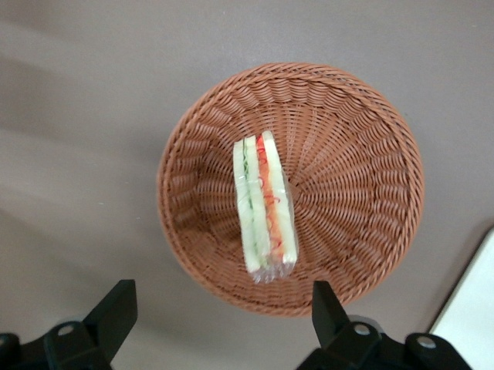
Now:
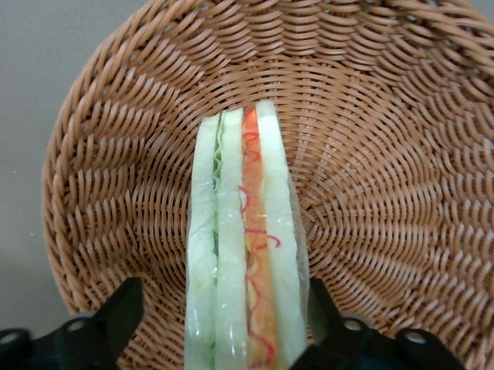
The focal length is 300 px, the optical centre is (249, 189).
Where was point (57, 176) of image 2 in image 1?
[165, 181]
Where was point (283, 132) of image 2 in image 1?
[278, 145]
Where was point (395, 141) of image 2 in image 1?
[340, 143]
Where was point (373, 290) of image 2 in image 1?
[341, 228]
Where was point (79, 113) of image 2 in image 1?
[175, 149]
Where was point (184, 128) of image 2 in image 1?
[223, 148]
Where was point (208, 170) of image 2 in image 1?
[242, 170]
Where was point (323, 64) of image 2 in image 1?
[296, 105]
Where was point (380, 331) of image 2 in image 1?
[348, 253]
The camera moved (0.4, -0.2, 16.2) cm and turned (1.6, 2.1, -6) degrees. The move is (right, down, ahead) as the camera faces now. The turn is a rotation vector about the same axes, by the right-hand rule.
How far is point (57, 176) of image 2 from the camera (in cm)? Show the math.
In image 1: (165, 181)
Lens distortion: small
Corrected for the turn = (165, 181) rotated by (-1.6, -2.1, 6) degrees = (154, 180)
Parallax in x = 154 - 57 = 97 px
Pixels from centre = 154 - 249 = -95 px
Depth = (focal length * move right - pixels from centre * move ahead) / parallax = (300 * 0.4 - (-95) * 16.2) / 97 = (120 - (-1539)) / 97 = 1659 / 97 = 17.1 cm
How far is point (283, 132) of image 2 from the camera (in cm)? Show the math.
In image 1: (278, 145)
Lens distortion: small
Corrected for the turn = (278, 145) rotated by (-1.6, -2.1, 6) degrees = (271, 156)
Parallax in y = 156 - 132 = 24 px
Pixels from centre = 156 - 189 = -33 px
Depth = (focal length * move down - pixels from centre * move ahead) / parallax = (300 * (-0.2) - (-33) * 16.2) / 24 = (-60 - (-534.6)) / 24 = 474.6 / 24 = 19.8 cm
